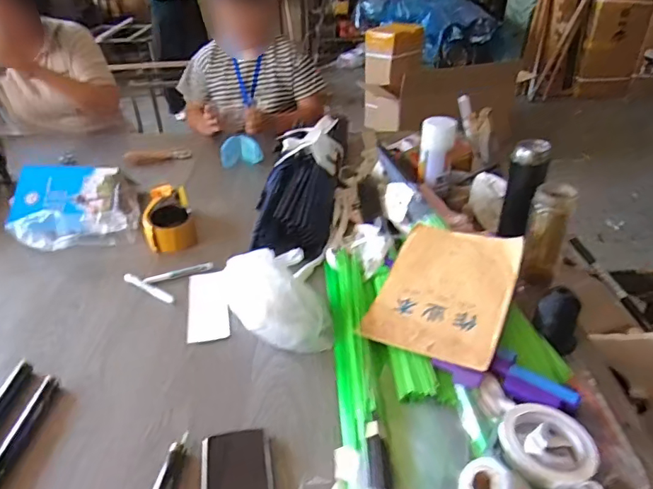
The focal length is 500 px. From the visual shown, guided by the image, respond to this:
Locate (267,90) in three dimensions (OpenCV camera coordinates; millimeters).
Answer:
(-179, -464, 1496)

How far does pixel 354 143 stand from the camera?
1.413 m

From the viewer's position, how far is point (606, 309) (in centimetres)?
113.4

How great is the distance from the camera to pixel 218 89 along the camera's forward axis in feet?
4.995

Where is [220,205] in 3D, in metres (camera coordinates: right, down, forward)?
(-0.252, -0.092, 1.178)

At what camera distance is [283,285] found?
700mm

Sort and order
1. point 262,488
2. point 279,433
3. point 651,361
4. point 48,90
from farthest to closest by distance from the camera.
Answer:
point 48,90
point 651,361
point 279,433
point 262,488

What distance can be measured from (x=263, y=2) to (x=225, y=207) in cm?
73.3

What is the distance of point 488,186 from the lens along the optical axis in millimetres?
1050

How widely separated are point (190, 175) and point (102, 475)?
2.600 ft

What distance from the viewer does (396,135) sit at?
4.635 ft

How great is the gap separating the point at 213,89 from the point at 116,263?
0.791 m

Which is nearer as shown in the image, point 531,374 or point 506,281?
point 531,374

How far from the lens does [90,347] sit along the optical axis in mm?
752

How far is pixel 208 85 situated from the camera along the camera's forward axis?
60.24 inches

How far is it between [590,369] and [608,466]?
170mm

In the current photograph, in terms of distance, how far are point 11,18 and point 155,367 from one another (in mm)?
1239

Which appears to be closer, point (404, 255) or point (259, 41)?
point (404, 255)

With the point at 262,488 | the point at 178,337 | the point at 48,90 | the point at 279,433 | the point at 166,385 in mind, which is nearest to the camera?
the point at 262,488

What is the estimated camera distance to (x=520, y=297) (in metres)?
0.826

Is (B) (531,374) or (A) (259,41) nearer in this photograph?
(B) (531,374)

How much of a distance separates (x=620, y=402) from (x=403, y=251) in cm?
37.0

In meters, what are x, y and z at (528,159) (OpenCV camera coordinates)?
(0.339, -0.143, 0.835)
